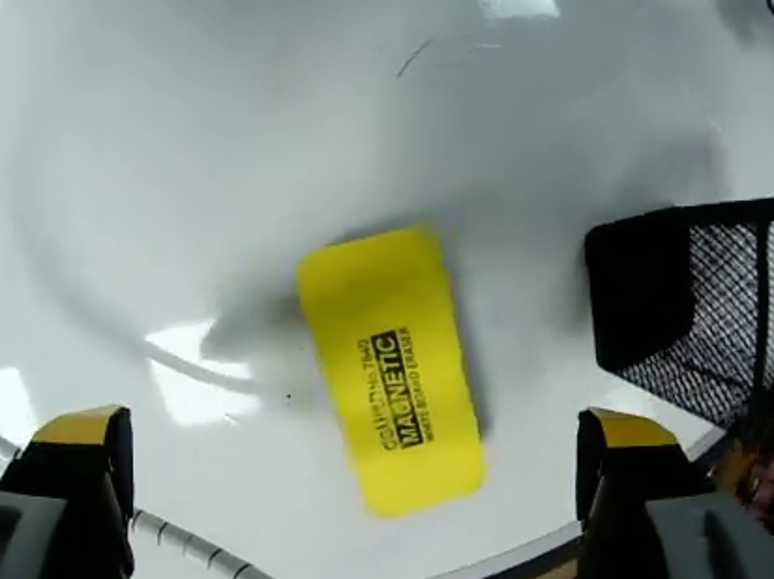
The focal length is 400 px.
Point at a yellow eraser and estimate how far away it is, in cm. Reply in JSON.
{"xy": [375, 300], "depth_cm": 13.3}
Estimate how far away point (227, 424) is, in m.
0.154
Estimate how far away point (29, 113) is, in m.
0.149
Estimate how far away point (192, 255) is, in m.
0.153
